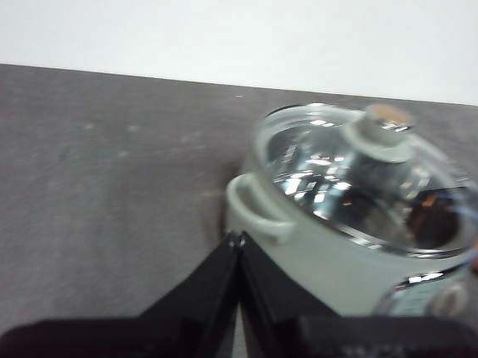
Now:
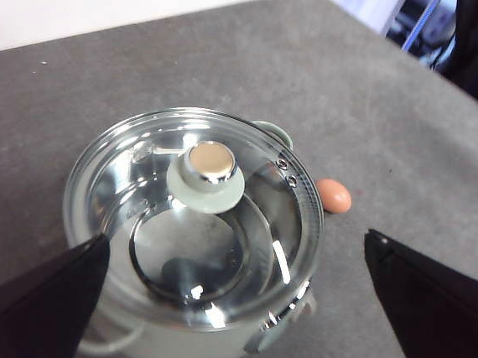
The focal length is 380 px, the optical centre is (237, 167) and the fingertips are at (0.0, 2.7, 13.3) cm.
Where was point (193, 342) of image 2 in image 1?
[338, 258]
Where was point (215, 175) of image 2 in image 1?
[392, 124]
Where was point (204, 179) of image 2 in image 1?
[379, 123]
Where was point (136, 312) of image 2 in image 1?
[295, 202]
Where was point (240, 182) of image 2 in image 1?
[409, 149]
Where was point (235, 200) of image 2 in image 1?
[401, 157]
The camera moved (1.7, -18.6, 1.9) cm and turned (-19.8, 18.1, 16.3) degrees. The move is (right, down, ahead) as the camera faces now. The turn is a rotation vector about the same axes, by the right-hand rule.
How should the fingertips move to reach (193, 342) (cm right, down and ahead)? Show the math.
Match in image 1: (338, 258)
Lens distortion: small
Without the rotation = (338, 258) rotated by (19.8, -18.1, -16.3) degrees = (217, 111)
Shift in y = 111 - 342 = -231 px
Pixels from centre = 111 - 167 = -56 px
Depth = (focal length · move down - pixels from centre · move ahead) / shift = (380 · (-18.6) - (-56) · 1.9) / (-231) = (-7068 - (-106.4)) / (-231) = -6961.6 / (-231) = 30.1 cm
Right of the camera = (x - centre x) · depth / focal length = (193 - 237) · 30.1 / 380 = -3.5 cm
Down from the camera = (y - centre y) · depth / focal length = (342 - 167) · 30.1 / 380 = 13.9 cm
Offset = (right, down, depth) - fingertips = (-3.5, 13.9, 30.1) - (0.0, 2.7, 13.3) = (-3.5, 11.2, 16.8) cm
If I closed now, would that point be between the fingertips? no
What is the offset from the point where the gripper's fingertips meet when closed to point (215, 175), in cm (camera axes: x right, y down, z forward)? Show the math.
Match in image 1: (392, 124)
Lens distortion: small
Without the rotation = (392, 124) rotated by (19.8, -18.1, -16.3) degrees = (237, -40)
Shift in y = -40 - 175 = -215 px
Pixels from centre = -40 - 167 = -207 px
Depth = (focal length · move down - pixels from centre · move ahead) / shift = (380 · (-18.6) - (-207) · 1.9) / (-215) = (-7068 - (-393.3)) / (-215) = -6674.7 / (-215) = 31.0 cm
Right of the camera = (x - centre x) · depth / focal length = (215 - 237) · 31.0 / 380 = -1.8 cm
Down from the camera = (y - centre y) · depth / focal length = (175 - 167) · 31.0 / 380 = 0.7 cm
Offset = (right, down, depth) - fingertips = (-1.8, 0.7, 31.0) - (0.0, 2.7, 13.3) = (-1.8, -2.0, 17.7) cm
If I closed now, would that point be between the fingertips? no
